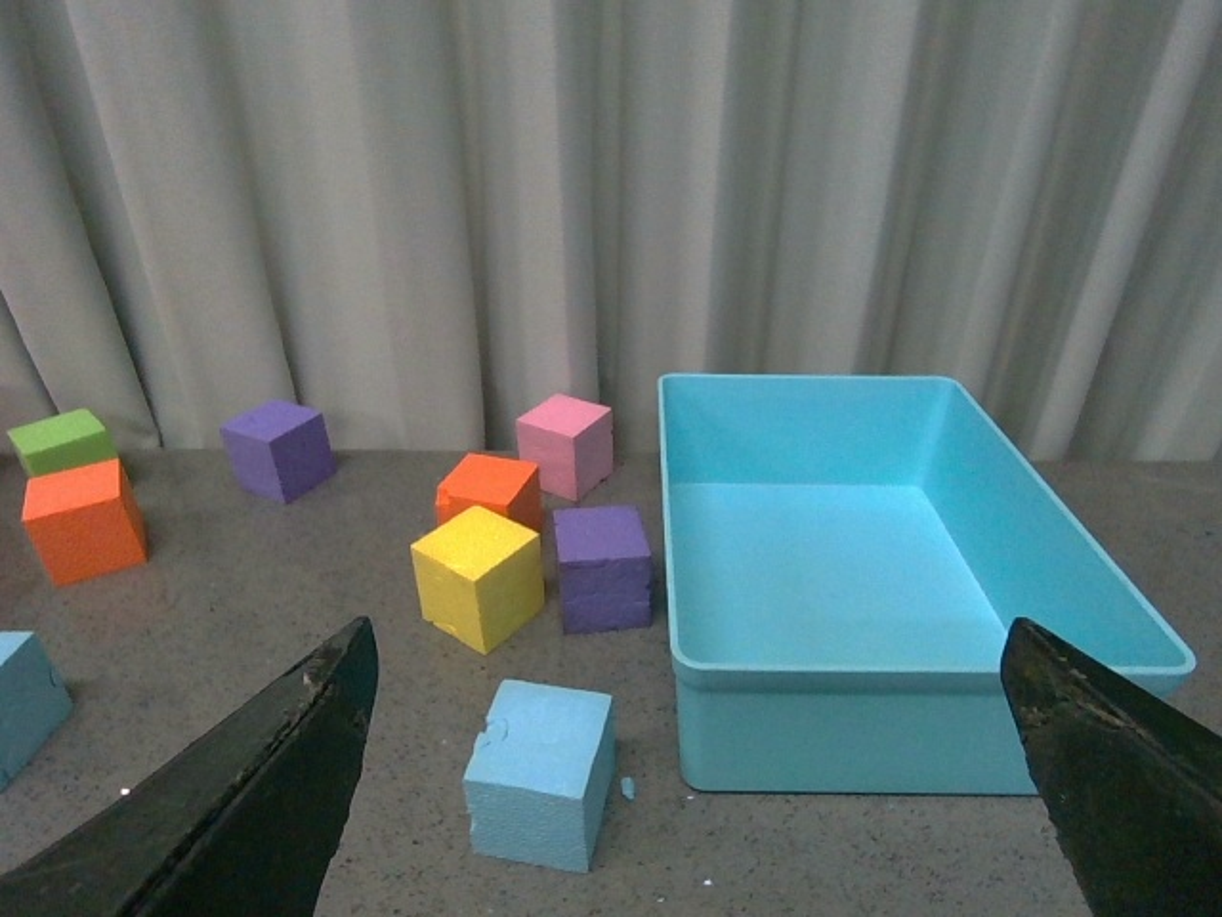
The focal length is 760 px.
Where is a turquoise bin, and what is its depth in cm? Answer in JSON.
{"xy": [863, 533], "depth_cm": 59.8}
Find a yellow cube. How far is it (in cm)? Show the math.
Pixel: (478, 564)
Opposite edges: (441, 526), (521, 626)
Apparent span = √((521 - 441)² + (626 - 526)²) = 128 px
Real span ≈ 8.4 cm
Depth = focal length × real span / apparent span = 760 × 8.4 / 128 = 49.9 cm
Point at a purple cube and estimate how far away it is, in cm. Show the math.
Pixel: (277, 444)
Opposite edges: (236, 471), (326, 429)
Apparent span = √((326 - 236)² + (471 - 429)²) = 99 px
Real span ≈ 8.4 cm
Depth = focal length × real span / apparent span = 760 × 8.4 / 99 = 64.5 cm
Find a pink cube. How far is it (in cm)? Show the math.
Pixel: (566, 430)
Opposite edges: (564, 396), (564, 497)
Apparent span = 497 - 396 = 101 px
Real span ≈ 9.0 cm
Depth = focal length × real span / apparent span = 760 × 9.0 / 101 = 67.7 cm
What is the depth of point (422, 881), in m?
0.362
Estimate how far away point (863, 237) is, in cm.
63.7
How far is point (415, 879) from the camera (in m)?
0.363
